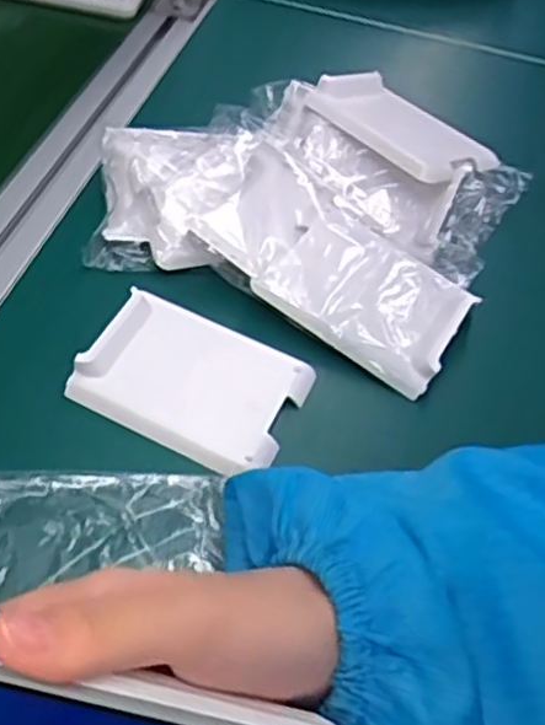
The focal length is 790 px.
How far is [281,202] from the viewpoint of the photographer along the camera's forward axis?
1.407ft

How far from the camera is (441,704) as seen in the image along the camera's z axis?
232 millimetres

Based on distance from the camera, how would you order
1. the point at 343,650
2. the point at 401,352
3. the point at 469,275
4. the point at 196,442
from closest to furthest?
the point at 343,650, the point at 196,442, the point at 401,352, the point at 469,275

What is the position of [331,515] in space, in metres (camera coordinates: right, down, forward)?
(0.018, 0.048, 0.257)

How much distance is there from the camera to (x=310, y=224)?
419 millimetres

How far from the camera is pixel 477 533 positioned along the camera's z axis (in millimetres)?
273

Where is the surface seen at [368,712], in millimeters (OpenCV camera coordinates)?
(26, 99, 237)

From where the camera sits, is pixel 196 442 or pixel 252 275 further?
pixel 252 275

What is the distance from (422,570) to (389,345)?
16.2cm

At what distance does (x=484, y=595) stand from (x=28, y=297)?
27.1 cm

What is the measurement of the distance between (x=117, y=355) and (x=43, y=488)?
74 millimetres

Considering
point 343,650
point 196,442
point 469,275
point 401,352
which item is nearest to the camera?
point 343,650

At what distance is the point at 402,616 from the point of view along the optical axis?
237 mm

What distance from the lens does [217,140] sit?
453mm

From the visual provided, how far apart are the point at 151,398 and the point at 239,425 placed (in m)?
0.04

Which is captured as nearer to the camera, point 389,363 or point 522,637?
point 522,637

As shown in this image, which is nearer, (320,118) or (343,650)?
(343,650)

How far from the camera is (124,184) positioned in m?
0.43

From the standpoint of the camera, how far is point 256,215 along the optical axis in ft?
1.38

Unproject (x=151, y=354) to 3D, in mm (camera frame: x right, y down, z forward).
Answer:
(-59, -4, 383)

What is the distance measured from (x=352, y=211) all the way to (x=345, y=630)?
0.25 meters

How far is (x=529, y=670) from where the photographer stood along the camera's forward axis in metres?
0.26

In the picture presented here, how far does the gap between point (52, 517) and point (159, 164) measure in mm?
208
